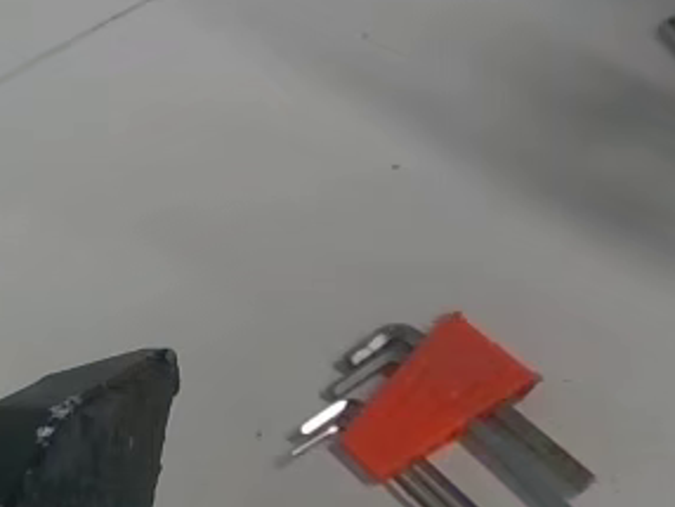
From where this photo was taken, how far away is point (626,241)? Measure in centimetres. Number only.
28
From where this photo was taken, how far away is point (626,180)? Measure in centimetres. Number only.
30
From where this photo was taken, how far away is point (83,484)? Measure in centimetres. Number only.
8
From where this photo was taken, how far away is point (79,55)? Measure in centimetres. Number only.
34
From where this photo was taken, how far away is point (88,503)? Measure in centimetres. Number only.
8
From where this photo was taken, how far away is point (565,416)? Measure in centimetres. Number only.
24
